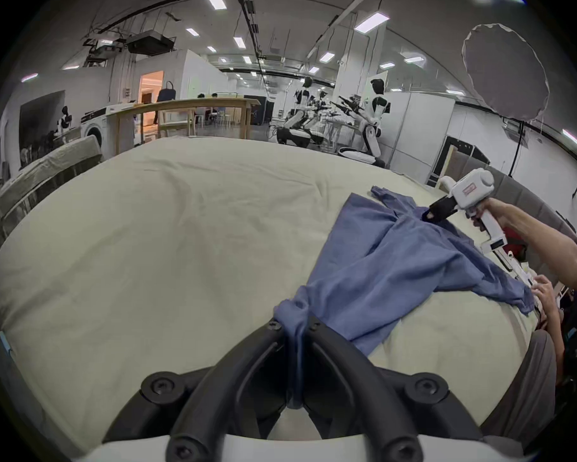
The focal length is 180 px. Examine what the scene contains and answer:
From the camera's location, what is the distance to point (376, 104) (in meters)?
1.83

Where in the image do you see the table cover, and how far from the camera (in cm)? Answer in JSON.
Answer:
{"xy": [154, 237], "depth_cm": 19.9}

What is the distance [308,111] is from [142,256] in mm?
3889

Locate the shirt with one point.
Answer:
(384,274)

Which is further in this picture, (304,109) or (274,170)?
(304,109)

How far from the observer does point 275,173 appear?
46.1 cm

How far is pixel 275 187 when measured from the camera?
383mm

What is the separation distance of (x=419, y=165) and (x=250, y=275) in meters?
3.26

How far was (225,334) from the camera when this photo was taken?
12.7 cm

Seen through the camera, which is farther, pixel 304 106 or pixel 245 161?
pixel 304 106

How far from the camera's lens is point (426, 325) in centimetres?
15.1

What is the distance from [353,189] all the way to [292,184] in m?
0.18

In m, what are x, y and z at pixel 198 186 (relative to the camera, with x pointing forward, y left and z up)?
(0.337, 0.185, 0.093)

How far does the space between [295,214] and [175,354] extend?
10.00 inches

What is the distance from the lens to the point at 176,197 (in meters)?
0.29

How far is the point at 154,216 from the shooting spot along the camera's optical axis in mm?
235

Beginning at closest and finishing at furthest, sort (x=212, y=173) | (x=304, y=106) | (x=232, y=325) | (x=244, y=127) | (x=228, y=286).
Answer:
(x=232, y=325) < (x=228, y=286) < (x=212, y=173) < (x=244, y=127) < (x=304, y=106)

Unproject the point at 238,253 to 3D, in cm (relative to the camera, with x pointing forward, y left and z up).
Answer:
(20.5, 5.8, -2.6)

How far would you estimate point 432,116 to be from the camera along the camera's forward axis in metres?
1.87
